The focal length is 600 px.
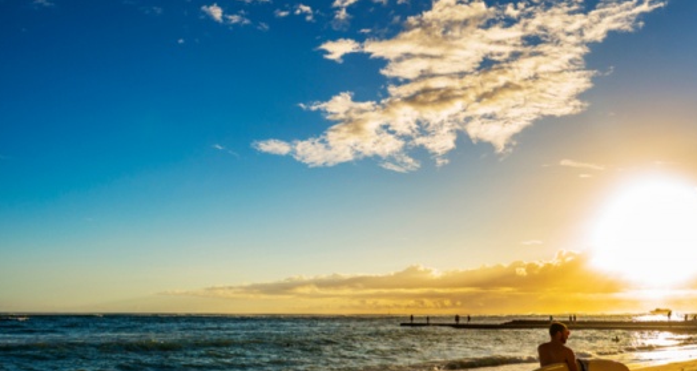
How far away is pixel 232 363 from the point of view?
29183 mm

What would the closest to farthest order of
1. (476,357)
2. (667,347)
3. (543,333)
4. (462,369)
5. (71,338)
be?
(462,369), (476,357), (667,347), (71,338), (543,333)

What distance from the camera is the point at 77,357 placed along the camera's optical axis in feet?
104

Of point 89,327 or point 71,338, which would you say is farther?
point 89,327

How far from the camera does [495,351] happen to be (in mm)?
37022

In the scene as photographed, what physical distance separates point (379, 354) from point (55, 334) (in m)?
38.3

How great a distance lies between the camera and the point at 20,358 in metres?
30.3

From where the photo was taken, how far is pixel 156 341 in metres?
41.6

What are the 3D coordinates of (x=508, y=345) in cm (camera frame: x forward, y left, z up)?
(4432, -1222, -1216)

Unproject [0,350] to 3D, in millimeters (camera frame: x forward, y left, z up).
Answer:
(34762, 19056, -9130)

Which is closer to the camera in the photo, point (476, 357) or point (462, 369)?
point (462, 369)

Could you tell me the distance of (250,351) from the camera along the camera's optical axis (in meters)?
35.4

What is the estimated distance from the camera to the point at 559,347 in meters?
7.12

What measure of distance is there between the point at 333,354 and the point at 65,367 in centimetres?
1338

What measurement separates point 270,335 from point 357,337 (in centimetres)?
772

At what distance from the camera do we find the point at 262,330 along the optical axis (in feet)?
249

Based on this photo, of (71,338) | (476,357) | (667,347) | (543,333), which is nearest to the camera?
(476,357)

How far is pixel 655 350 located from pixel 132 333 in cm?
4919

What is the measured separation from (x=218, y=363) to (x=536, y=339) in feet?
113

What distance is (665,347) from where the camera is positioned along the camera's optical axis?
128 ft

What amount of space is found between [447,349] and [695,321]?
5400cm

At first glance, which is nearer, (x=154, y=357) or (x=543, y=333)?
(x=154, y=357)

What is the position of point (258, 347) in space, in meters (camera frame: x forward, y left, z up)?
(38.17, 5.58, -10.25)
